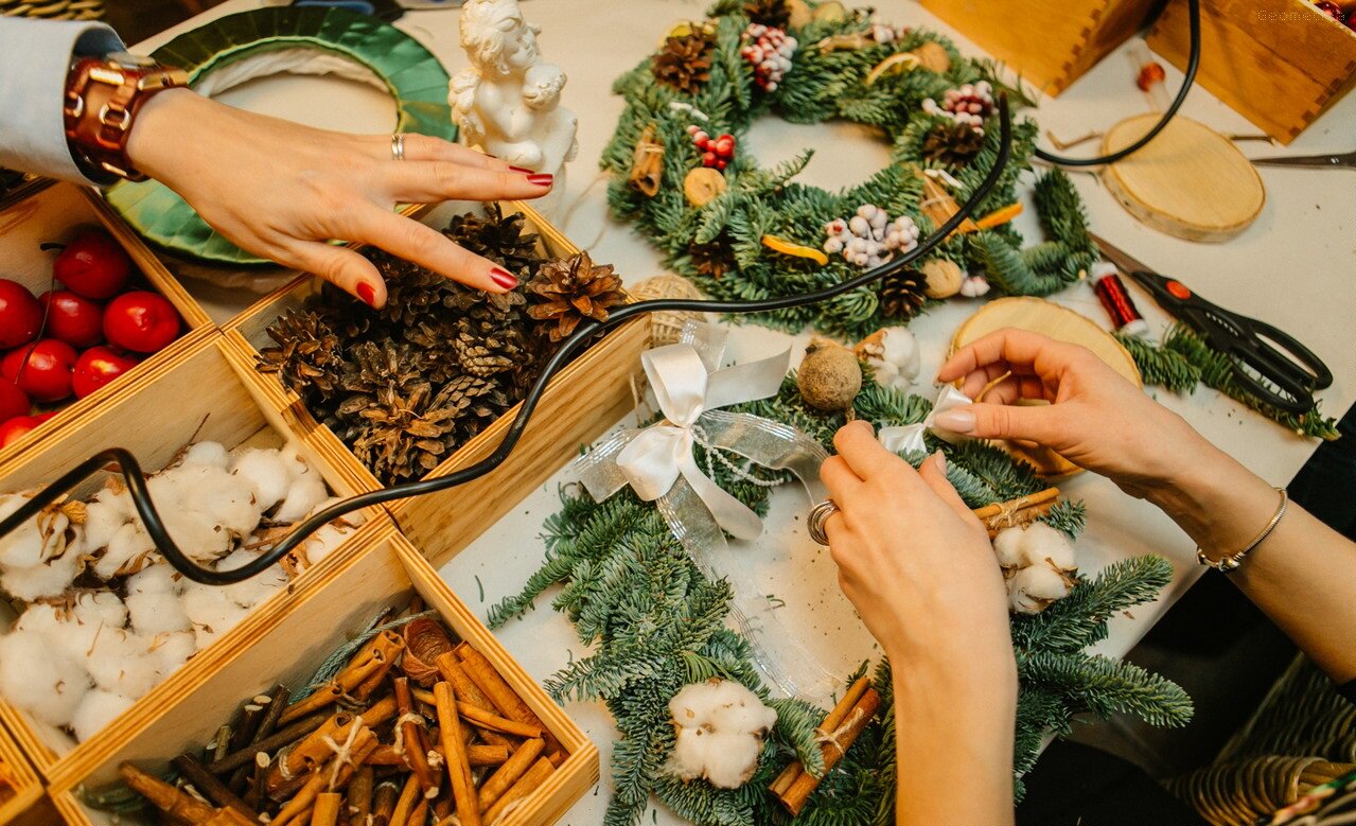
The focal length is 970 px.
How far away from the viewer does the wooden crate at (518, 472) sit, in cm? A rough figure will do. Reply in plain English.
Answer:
Along the camera's viewing axis, the wooden crate at (518, 472) is 53 cm out.
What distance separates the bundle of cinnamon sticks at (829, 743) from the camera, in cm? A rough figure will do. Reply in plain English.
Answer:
The distance from the camera to the bundle of cinnamon sticks at (829, 743) is 46 cm.
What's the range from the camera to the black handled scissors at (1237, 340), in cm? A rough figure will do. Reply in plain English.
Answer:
The black handled scissors at (1237, 340) appears at a camera distance of 60 cm.
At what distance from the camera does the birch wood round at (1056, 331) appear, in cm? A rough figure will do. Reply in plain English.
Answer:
Measured from the camera, the birch wood round at (1056, 331) is 60 cm away.
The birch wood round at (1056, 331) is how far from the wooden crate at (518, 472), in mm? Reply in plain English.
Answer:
The distance separating the wooden crate at (518, 472) and the birch wood round at (1056, 331) is roughly 339 mm.
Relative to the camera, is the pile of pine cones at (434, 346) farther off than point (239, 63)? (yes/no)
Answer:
No
